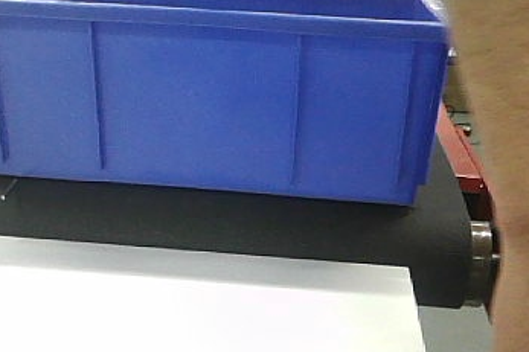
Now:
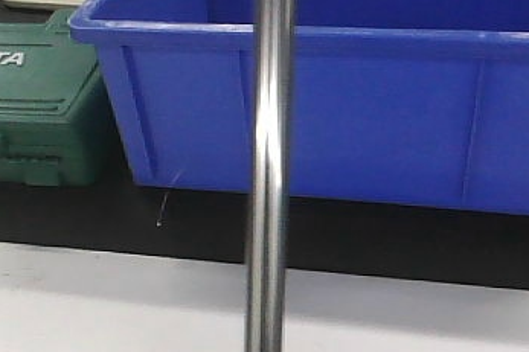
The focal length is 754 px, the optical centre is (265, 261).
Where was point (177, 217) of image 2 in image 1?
[24, 198]
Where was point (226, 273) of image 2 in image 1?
[70, 247]
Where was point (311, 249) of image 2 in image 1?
[154, 229]
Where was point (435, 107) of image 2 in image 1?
[264, 86]
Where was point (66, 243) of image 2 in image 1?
out of view
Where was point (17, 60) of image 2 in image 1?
out of view
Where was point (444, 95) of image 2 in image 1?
[271, 74]
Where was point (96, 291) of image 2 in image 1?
out of view
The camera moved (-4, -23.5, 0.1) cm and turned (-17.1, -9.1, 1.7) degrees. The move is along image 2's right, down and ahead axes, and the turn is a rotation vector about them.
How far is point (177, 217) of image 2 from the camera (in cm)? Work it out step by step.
Same point in image 1: (24, 198)
Lens distortion: small
With the camera's turn undone = (24, 198) rotated by (17.1, 9.1, -1.7) degrees = (134, -29)
Shift in y = -29 - 217 = -246 px
Pixels from centre = -29 - 261 = -290 px
Depth = (focal length · move down - pixels from centre · move ahead) / shift = (754 · (-23.5) - (-290) · 0.1) / (-246) = (-17719 - (-29)) / (-246) = -17690 / (-246) = 71.9 cm
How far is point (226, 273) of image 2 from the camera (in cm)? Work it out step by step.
Same point in image 1: (70, 247)
Lens distortion: small
With the camera's turn undone = (70, 247) rotated by (17.1, 9.1, -1.7) degrees = (184, 21)
Shift in y = 21 - 273 = -252 px
Pixels from centre = 21 - 261 = -240 px
Depth = (focal length · move down - pixels from centre · move ahead) / shift = (754 · (-23.5) - (-240) · 0.1) / (-252) = (-17719 - (-24)) / (-252) = -17695 / (-252) = 70.2 cm
